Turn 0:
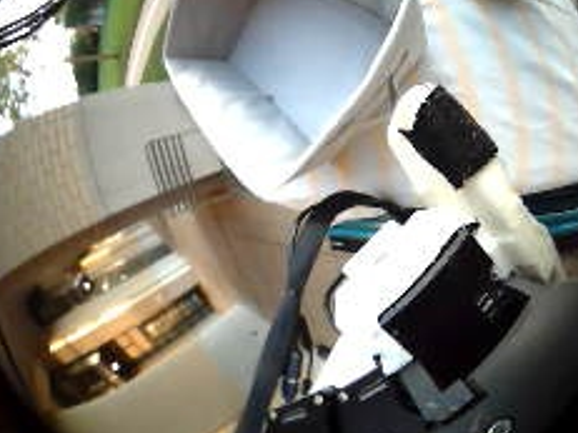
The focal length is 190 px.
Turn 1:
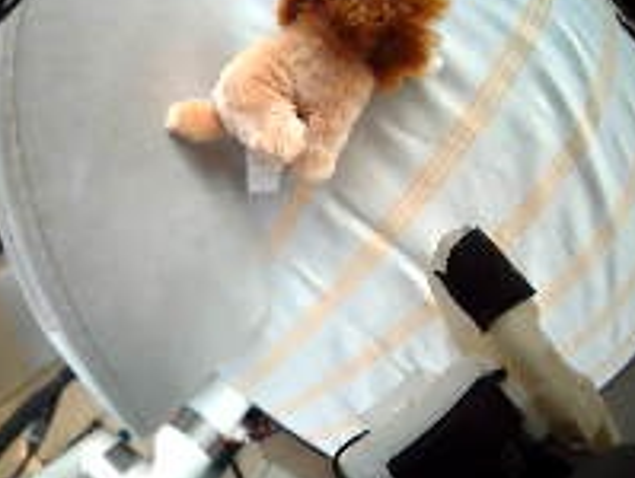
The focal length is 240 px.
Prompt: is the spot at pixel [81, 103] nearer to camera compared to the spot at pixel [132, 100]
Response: Yes

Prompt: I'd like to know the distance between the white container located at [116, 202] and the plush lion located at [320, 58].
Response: Around 103 mm, point to point.

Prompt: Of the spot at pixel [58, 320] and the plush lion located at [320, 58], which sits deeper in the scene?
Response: The plush lion located at [320, 58] sits farther back.

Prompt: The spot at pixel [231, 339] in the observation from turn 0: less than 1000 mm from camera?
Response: No

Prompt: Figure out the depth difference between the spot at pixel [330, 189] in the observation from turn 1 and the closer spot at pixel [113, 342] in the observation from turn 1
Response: Depth difference is 95 mm.

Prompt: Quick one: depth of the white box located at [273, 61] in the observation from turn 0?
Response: I'd say 266 mm.

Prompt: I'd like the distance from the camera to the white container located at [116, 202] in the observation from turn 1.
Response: I'd say 80 mm.

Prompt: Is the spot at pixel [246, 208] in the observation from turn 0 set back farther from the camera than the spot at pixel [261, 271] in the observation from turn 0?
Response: No

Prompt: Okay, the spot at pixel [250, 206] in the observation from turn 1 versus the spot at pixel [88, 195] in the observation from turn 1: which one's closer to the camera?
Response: That's the spot at pixel [88, 195] in the observation from turn 1.

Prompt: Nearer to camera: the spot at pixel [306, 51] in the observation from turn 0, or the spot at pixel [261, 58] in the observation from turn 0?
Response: That would be the spot at pixel [306, 51] in the observation from turn 0.

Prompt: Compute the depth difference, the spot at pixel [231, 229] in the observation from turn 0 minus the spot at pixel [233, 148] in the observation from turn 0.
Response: Approximately 2350 mm.

